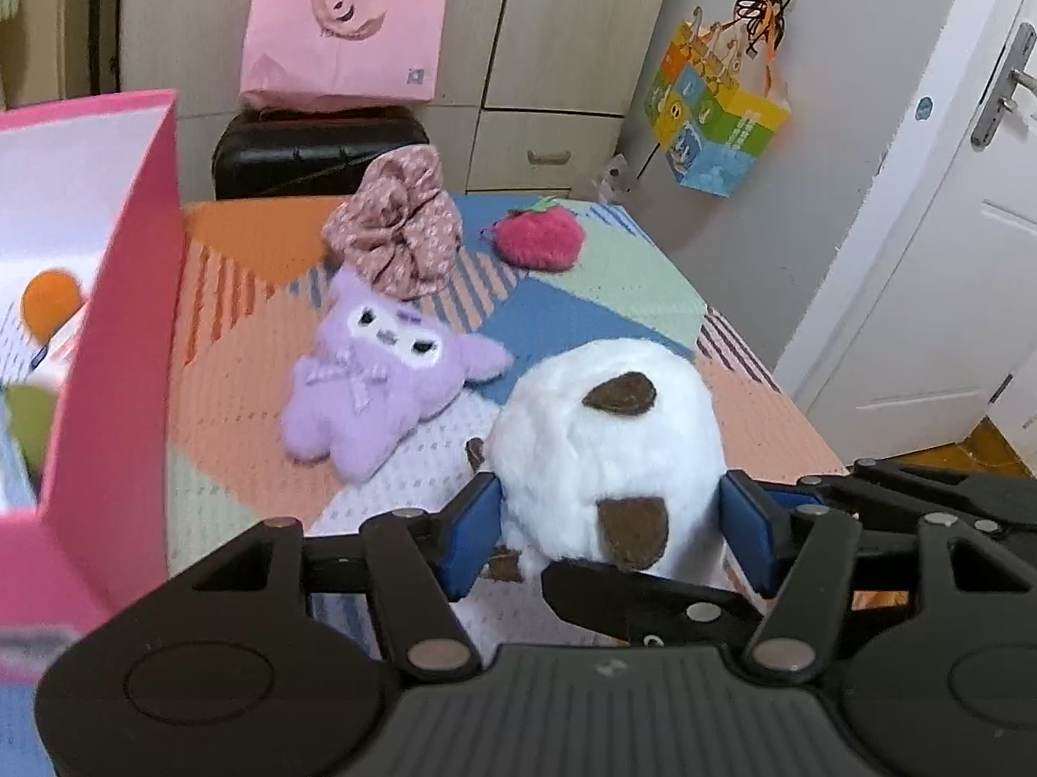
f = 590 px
Is the round white plush toy at (602, 449) too wide to be grasped by fingers that can open only to 14 cm? (Y/N) -> N
To be placed on the round white plush toy at (602, 449), does the pink paper bag at (345, 26) have to go down or up in the frame? -> down
To reach the pink paper bag at (345, 26), which way would the round white plush toy at (602, 449) need to slide across the image, right or left? -> left
what's the camera-frame offset from the pink paper bag at (345, 26) to the black case at (283, 150) (left/right, up/down, forward/back)? Measure in centimetres. -> left 7.7, then down 19.8, then forward 0.4
The round white plush toy at (602, 449) is where the pink paper bag at (345, 26) needs to go. Does it have to move closer to the camera or farther from the camera? -> closer
